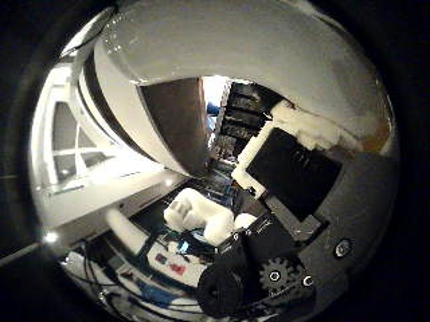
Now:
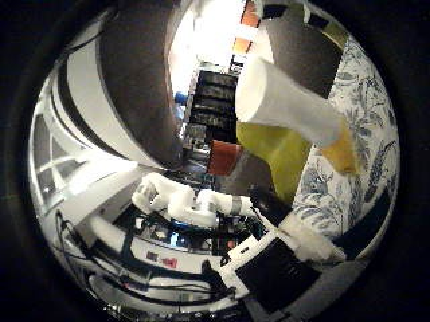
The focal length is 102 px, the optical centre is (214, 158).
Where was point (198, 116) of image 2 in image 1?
[228, 127]
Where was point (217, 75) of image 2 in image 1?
[248, 88]
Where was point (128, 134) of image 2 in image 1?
[159, 139]
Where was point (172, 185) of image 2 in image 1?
[212, 208]
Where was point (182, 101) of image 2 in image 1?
[213, 111]
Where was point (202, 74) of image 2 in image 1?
[234, 85]
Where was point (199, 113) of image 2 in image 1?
[230, 125]
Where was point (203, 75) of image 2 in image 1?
[235, 87]
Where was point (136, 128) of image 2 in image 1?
[168, 134]
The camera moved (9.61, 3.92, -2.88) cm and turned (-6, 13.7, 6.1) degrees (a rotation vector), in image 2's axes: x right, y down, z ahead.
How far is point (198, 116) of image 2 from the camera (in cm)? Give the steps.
Same point in image 1: (228, 127)
Lens distortion: small
With the camera's turn undone = (228, 127) rotated by (6, -13.7, -6.1) degrees = (199, 115)
Disparity in x = 199 − 198 = 1 px, too small to triangulate
Estimated depth ≈ 328.7 cm
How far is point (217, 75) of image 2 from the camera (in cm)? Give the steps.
Same point in image 1: (248, 88)
Lens distortion: too large to triangulate
Estimated depth ≈ 279.4 cm
